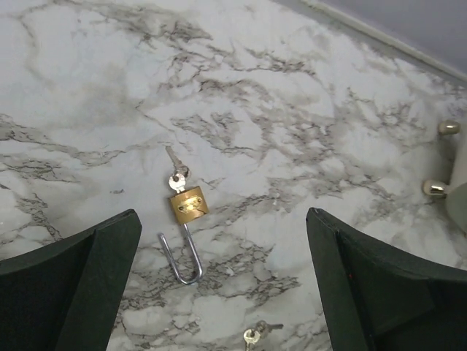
Counting pixel rows from the top of the image, which of the padlock or the key at (252, 336) has the higher row index? The key.
Going from the bottom of the image toward the top, which do you get to later: the key at (252, 336) or the padlock? The padlock.
